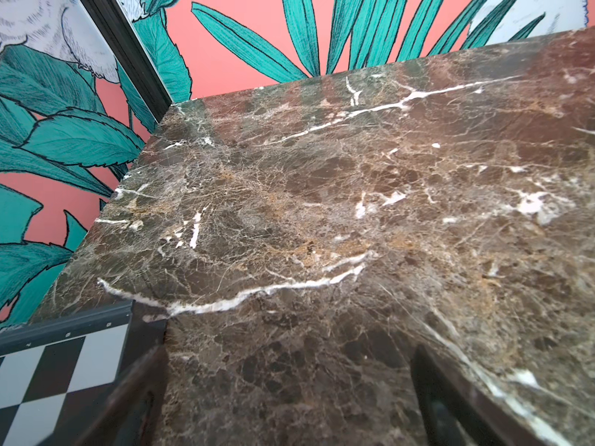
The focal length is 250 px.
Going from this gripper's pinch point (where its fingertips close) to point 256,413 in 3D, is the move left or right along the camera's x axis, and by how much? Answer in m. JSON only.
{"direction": "left", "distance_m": 0.019}

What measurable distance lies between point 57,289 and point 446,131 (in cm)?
38.2

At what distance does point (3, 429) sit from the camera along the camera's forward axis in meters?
0.122

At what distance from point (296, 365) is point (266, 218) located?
0.365 feet

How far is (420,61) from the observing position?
32.5 centimetres

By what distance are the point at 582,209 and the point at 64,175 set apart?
0.477 meters

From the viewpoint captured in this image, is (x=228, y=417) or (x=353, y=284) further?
(x=353, y=284)

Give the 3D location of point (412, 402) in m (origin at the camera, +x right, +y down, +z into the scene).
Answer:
(0.058, 0.085, 0.131)

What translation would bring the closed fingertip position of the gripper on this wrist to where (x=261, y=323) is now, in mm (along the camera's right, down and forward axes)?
(-21, 15, 71)

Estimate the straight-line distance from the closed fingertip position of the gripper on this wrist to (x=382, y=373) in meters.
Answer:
0.072

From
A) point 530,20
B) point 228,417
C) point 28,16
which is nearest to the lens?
point 228,417

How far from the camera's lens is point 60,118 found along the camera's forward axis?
0.914 feet

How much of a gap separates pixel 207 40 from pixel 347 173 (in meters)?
0.304

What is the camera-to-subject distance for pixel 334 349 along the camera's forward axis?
0.496ft

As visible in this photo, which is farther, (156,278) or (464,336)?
(156,278)

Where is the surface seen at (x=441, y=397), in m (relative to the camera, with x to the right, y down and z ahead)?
(0.045, 0.052, 0.082)

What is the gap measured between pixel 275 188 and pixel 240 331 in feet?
0.407

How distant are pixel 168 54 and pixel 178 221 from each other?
29.4 centimetres

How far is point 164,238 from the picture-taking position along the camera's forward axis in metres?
0.228

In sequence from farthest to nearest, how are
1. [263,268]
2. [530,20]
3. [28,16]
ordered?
[530,20], [28,16], [263,268]

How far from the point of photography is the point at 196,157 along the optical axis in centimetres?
29.7

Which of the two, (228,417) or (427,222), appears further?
(427,222)

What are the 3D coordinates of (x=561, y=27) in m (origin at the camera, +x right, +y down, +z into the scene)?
(0.342, -0.238, 0.332)

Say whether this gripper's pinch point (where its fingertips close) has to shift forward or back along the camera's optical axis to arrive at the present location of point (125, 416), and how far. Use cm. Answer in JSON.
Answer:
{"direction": "back", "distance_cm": 2.5}

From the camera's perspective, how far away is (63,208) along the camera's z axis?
278 millimetres

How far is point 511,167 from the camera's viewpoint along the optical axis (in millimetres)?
204

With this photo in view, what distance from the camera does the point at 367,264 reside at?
0.178 meters
